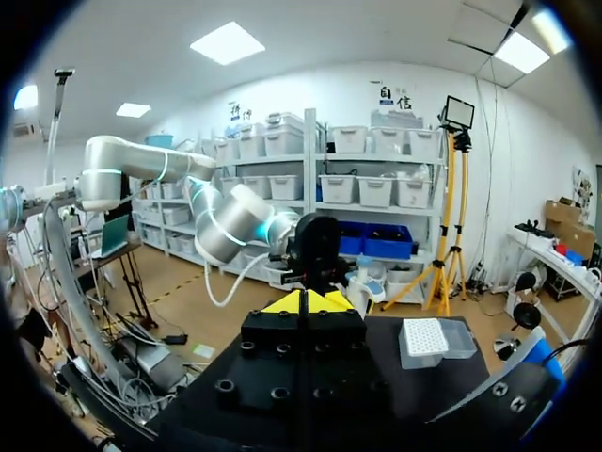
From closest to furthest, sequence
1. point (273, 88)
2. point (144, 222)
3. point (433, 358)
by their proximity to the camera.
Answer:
point (433, 358)
point (273, 88)
point (144, 222)

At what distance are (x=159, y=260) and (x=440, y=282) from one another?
3.924 meters

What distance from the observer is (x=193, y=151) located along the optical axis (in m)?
2.109

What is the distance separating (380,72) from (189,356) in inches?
128.88

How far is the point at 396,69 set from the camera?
5.345 ft

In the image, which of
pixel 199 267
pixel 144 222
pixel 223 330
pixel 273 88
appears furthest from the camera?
pixel 144 222

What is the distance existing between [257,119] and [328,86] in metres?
1.013

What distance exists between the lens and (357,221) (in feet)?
7.130

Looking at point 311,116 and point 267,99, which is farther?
point 267,99

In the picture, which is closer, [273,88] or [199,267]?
[273,88]

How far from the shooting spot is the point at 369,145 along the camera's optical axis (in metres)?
1.705

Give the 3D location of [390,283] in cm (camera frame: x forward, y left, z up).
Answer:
(158.3, -76.0, -56.8)

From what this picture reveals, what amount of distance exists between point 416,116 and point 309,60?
139.6 centimetres

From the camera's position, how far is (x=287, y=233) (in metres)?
0.369

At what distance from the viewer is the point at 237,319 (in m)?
1.528

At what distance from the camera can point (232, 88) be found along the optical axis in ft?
7.760

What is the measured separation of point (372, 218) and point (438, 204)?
75.8 centimetres

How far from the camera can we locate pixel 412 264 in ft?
6.138

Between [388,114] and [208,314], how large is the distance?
2.714m

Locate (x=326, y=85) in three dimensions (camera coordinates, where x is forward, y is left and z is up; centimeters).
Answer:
(195.2, -25.6, 159.0)

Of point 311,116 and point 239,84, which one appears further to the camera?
point 239,84

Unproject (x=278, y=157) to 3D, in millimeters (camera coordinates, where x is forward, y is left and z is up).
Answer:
(1741, 240, 566)

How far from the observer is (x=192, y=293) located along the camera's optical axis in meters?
1.837
